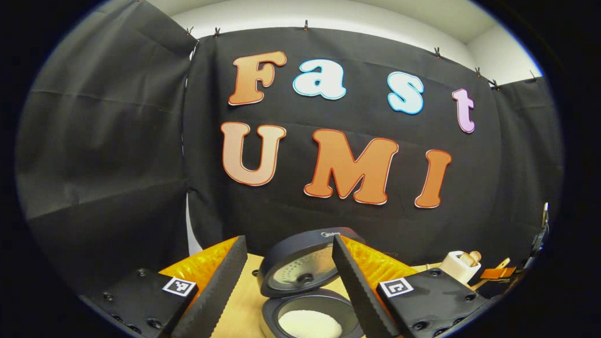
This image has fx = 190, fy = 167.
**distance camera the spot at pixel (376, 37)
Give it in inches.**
26.7 inches

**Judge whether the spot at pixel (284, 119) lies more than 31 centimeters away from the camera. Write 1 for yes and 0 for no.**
1

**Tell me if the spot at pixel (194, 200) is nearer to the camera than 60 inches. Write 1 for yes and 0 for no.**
1

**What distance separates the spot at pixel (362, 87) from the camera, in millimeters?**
705 millimeters

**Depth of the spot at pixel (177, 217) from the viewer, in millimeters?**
770 millimeters

